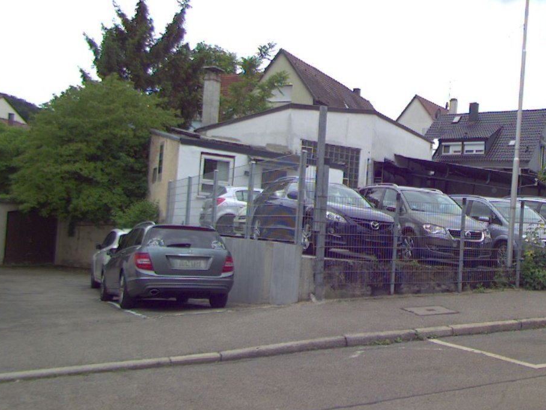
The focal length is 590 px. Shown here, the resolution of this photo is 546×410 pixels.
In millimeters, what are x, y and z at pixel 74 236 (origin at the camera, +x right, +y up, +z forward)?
(-8024, -1282, 26072)

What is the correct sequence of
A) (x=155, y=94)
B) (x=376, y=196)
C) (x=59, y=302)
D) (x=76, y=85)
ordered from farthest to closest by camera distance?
(x=155, y=94)
(x=76, y=85)
(x=59, y=302)
(x=376, y=196)

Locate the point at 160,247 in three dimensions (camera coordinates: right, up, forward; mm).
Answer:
(-1729, -654, 9732)

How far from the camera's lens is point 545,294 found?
404 inches

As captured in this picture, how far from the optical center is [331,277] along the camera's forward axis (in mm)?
9873

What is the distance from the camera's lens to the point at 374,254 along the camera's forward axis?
34.6 ft

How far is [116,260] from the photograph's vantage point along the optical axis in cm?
962

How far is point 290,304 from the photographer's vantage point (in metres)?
9.15

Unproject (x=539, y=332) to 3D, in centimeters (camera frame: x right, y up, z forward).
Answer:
(377, -173, 789)

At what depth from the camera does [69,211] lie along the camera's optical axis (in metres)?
26.0

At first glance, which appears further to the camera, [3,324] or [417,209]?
[417,209]

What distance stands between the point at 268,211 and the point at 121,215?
11.8 m

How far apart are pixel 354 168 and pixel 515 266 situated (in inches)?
537

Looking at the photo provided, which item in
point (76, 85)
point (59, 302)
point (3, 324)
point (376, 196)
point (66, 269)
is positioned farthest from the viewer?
point (76, 85)

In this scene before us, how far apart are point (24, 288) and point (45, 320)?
6778mm

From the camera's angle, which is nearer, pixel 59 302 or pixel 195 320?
pixel 195 320

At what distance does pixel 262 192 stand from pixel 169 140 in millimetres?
9725

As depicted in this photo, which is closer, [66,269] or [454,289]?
[454,289]

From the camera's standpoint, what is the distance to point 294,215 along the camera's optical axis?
9.73m

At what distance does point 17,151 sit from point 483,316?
20.5 m

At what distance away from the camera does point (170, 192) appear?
1878 cm

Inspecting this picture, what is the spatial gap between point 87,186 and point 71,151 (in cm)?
178

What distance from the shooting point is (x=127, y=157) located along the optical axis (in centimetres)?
2390
